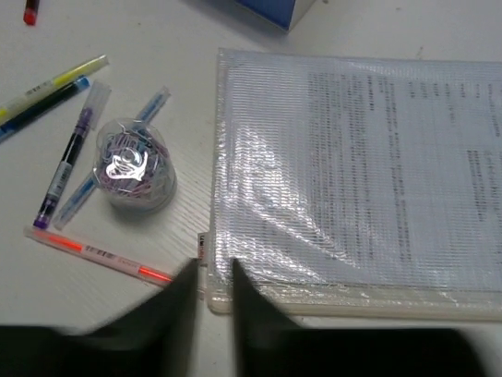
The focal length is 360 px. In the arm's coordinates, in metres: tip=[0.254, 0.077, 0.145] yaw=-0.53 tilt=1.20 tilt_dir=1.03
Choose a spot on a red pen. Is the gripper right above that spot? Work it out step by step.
Red pen: pixel (29, 18)
Going straight down, the gripper lands at: (218, 302)
Gap right in the image ≈ -0.186 m
Gap up in the image ≈ 0.266 m
Image right, in the arm's axes = (cos(yaw), sin(yaw)) = (cos(-0.53), sin(-0.53)) = (0.863, -0.506)
Image up, in the arm's axes = (-sin(yaw), cos(yaw)) = (0.506, 0.863)
Move = gap right × image right + gap up × image up = -0.186 × (0.863, -0.506) + 0.266 × (0.506, 0.863) = (-0.026, 0.324) m
New position = tip + move = (0.254, 0.077) + (-0.026, 0.324) = (0.228, 0.401) m
Distance to move = √((-0.026)² + 0.324²) = 0.325 m
Lined up (within 0.02 m)? 0.325 ≥ 0.02, so no
